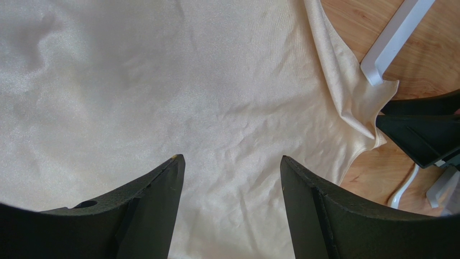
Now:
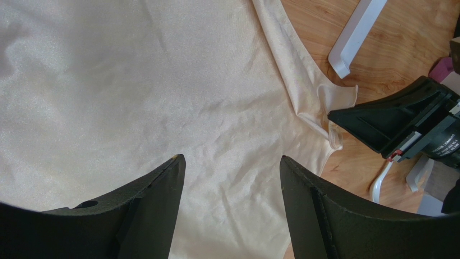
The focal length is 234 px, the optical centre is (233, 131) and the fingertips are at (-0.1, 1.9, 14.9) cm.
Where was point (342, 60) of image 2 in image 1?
[376, 68]
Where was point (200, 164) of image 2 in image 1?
[221, 167]
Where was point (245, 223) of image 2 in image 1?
[260, 228]
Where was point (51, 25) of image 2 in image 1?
[84, 19]
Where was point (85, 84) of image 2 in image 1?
[114, 81]
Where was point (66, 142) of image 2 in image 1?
[91, 139]
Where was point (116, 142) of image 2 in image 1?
[140, 141]
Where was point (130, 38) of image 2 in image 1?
[161, 35]
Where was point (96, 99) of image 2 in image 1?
[123, 96]
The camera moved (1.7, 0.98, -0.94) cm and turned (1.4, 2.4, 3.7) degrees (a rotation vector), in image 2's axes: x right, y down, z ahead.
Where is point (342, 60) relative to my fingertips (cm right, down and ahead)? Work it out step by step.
Same point in image 1: (376, 68)
Lens distortion: small
Corrected for the turn = (376, 68) rotated by (-1.4, -2.4, -3.7) degrees = (358, 67)
Parallax in x = 358 − 342 = 16 px
Pixels from centre = 358 − 233 = 125 px
Depth = (focal length × move right − pixels from centre × move ahead) / parallax = (234 × 1.7 − 125 × (-0.94)) / 16 = (397.8 − (-117.5)) / 16 = 515.3 / 16 = 32.2 cm
Right of the camera ≈ 15.1 cm
Down from the camera ≈ -9.9 cm
Offset = (right, down, depth) − fingertips = (15.1, -9.9, 32.2) − (-0.1, 1.9, 14.9) = (15.2, -11.8, 17.3) cm
Would closing now pinch that exact spot? no
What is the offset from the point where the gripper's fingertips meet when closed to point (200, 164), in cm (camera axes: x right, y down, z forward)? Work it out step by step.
Same point in image 1: (221, 167)
Lens distortion: small
Corrected for the turn = (221, 167) rotated by (-1.4, -2.4, -3.7) degrees = (214, 174)
Parallax in x = 214 − 200 = 14 px
Pixels from centre = 214 − 233 = -19 px
Depth = (focal length × move right − pixels from centre × move ahead) / parallax = (234 × 1.7 − (-19) × (-0.94)) / 14 = (397.8 − 17.86) / 14 = 379.94 / 14 = 27.1 cm
Right of the camera = (x − centre x) × depth / focal length = (200 − 233) × 27.1 / 234 = -3.8 cm
Down from the camera = (y − centre y) × depth / focal length = (164 − 131) × 27.1 / 234 = 3.8 cm
Offset = (right, down, depth) − fingertips = (-3.8, 3.8, 27.1) − (-0.1, 1.9, 14.9) = (-3.7, 1.9, 12.2) cm
Would closing now pinch that exact spot? no
